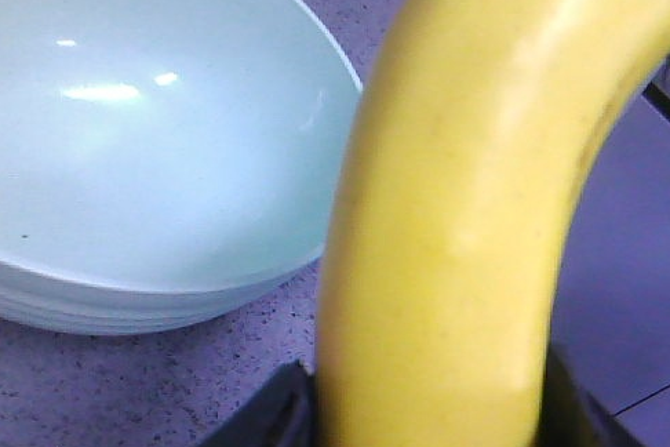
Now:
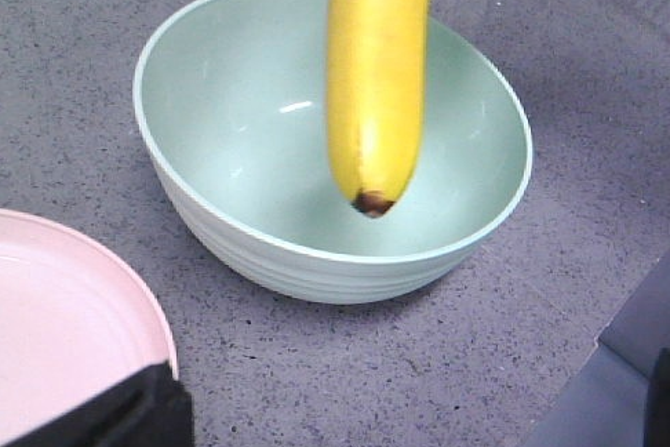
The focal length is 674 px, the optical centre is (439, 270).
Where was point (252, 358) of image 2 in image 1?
out of view
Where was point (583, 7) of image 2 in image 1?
out of view
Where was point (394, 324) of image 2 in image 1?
[172, 358]
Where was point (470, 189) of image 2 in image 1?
[292, 192]
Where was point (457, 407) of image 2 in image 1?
out of view
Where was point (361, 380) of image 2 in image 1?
[116, 436]
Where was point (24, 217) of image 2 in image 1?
out of view
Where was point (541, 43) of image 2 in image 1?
[379, 27]
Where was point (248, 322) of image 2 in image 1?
out of view
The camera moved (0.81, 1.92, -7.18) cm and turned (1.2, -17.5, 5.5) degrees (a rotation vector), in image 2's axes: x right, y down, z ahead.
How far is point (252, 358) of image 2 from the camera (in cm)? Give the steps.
In image 1: out of view, so can't triangulate
Estimated depth ≈ 34.6 cm
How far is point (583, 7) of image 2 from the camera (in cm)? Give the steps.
In image 1: out of view, so can't triangulate
Estimated depth ≈ 64.2 cm
